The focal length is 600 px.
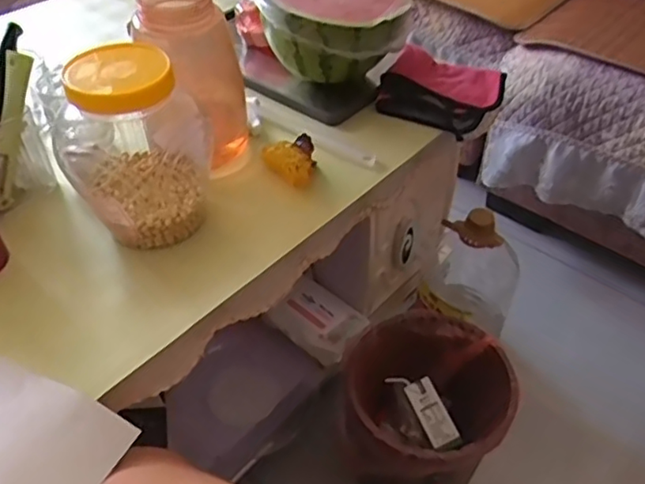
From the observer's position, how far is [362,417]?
0.765 m

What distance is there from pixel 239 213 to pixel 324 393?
35.9cm

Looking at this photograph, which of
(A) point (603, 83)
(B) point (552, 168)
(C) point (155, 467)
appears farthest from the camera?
(B) point (552, 168)

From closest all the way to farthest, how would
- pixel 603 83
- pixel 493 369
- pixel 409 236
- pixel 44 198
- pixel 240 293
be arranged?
pixel 240 293 → pixel 44 198 → pixel 493 369 → pixel 409 236 → pixel 603 83

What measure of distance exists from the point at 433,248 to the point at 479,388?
1.007ft

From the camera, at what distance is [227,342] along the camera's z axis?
0.936 m

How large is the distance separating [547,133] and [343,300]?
0.510 metres

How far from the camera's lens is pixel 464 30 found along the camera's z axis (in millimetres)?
1236

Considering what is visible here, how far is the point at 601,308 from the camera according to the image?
121.6cm

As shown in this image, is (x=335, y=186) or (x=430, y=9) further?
(x=430, y=9)

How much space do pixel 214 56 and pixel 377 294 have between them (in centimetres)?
48.3

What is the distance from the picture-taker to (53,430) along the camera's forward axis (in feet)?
1.624

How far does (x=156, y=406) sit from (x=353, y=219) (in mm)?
342

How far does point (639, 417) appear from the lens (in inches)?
41.22

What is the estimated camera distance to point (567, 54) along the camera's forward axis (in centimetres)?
105.5

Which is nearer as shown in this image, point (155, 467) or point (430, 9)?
point (155, 467)

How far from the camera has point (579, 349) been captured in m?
1.217

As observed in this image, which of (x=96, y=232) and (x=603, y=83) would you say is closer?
(x=96, y=232)

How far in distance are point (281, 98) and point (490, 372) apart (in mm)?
487

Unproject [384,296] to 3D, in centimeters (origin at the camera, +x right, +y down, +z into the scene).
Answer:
(11.0, 9.7, 104.6)

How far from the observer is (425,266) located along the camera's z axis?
3.682ft

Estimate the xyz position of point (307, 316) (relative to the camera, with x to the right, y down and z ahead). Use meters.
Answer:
(-0.023, 0.120, 0.957)

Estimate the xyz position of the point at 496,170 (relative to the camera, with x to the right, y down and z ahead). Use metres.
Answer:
(0.354, -0.145, 1.207)
